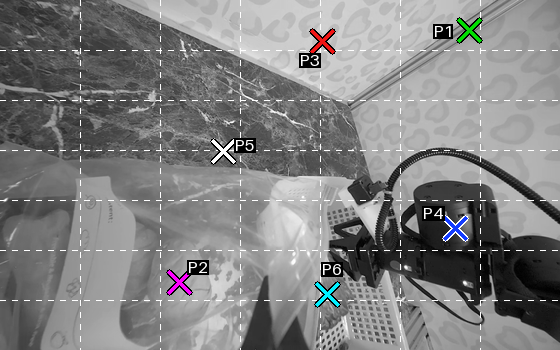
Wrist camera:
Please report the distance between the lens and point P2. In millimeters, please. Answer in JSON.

{"estimate_mm": 186}

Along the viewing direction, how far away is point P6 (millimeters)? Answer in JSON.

{"estimate_mm": 295}

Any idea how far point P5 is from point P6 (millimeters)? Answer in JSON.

{"estimate_mm": 281}

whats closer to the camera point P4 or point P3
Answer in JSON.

{"estimate": "point P4"}

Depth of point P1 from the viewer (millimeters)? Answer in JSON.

{"estimate_mm": 552}

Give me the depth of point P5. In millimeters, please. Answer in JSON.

{"estimate_mm": 366}

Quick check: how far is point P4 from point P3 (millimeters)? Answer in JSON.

{"estimate_mm": 502}

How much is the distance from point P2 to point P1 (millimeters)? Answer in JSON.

{"estimate_mm": 880}

